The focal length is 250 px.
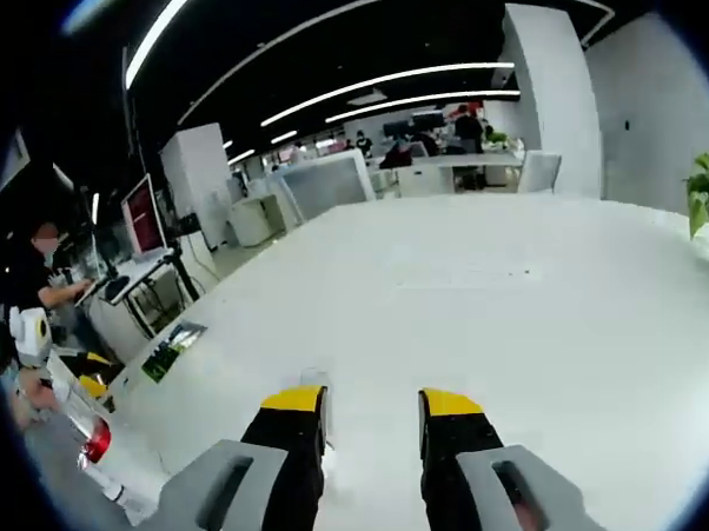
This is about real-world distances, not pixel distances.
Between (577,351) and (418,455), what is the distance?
21.0cm

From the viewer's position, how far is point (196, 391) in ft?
0.882

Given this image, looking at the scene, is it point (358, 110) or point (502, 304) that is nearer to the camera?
point (502, 304)

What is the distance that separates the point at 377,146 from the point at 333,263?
4.962 meters

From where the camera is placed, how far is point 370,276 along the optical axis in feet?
1.501

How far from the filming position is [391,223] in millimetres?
718

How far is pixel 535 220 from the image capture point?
0.522 m

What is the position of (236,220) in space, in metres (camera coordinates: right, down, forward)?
(-1.768, -0.674, 3.386)

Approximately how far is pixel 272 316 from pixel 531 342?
0.391 metres

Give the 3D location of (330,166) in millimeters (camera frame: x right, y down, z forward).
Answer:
(-115, -458, 1089)

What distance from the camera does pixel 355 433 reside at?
19.1 centimetres

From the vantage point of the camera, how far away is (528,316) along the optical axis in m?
0.261

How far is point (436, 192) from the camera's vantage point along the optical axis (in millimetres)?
2151

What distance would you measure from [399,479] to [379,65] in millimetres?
4944

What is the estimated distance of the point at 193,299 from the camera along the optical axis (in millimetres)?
817

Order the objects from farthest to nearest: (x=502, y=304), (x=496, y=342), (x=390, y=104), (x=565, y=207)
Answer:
(x=390, y=104), (x=565, y=207), (x=502, y=304), (x=496, y=342)

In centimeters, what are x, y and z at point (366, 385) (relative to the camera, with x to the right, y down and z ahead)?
(1.2, 12.7, 24.2)

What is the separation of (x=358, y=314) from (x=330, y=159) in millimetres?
898

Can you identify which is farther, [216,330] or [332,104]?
[332,104]

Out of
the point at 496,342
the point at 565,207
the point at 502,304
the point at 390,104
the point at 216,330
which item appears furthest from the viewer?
the point at 390,104

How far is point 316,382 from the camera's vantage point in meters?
0.260

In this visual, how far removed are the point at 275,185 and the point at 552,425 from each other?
328.5 cm

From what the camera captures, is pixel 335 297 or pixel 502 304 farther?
pixel 335 297
